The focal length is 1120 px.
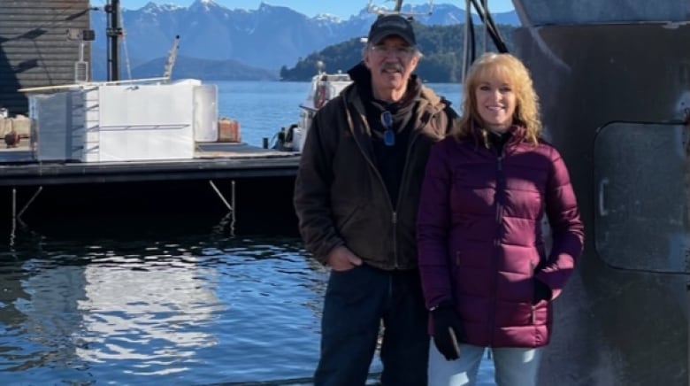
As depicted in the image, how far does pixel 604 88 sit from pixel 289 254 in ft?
44.8

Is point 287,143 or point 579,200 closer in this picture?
point 579,200

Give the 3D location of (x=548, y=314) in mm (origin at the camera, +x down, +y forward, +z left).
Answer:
(410, 3770, -688)

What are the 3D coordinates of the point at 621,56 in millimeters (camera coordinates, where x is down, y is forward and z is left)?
(-457, 3738, -925)

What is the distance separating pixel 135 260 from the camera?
53.8 ft

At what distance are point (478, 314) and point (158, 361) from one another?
6539 mm

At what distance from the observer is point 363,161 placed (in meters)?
4.12

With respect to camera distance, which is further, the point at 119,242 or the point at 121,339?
the point at 119,242

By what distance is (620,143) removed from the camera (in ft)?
12.4

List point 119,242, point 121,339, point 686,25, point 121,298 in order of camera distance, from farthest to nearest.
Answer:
point 119,242, point 121,298, point 121,339, point 686,25

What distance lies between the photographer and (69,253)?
17000mm

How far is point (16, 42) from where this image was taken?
29.9 meters

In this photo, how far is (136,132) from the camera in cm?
1995

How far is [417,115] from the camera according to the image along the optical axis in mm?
4152

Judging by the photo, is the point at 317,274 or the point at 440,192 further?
the point at 317,274

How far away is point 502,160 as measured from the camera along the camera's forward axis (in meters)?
3.72

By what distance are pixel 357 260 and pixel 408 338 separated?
1.22 ft

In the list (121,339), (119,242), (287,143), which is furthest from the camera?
(287,143)

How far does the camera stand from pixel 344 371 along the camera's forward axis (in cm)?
430

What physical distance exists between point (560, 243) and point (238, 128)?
23635 mm

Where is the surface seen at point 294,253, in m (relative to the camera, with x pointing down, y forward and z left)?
(0.94, 17.39, 0.79)

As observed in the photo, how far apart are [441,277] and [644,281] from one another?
703 mm

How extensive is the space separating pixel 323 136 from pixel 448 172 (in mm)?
648
